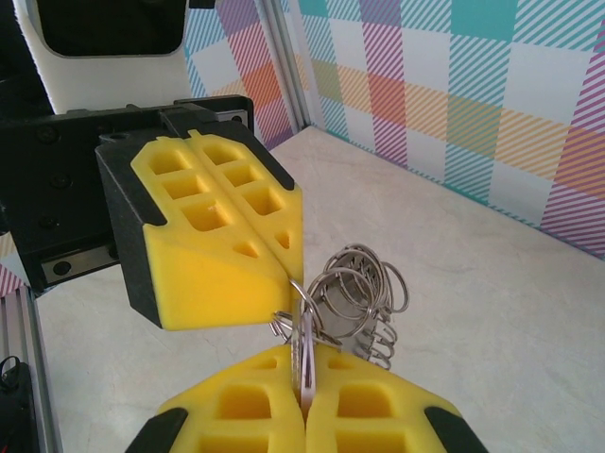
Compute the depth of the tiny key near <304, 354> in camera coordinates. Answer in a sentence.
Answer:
From the lens, the tiny key near <304, 354> is about 3.0 in away.
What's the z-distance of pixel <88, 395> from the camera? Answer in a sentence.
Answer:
Seen from the camera, pixel <88, 395> lies at a depth of 21.3 in.
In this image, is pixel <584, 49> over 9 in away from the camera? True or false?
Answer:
True
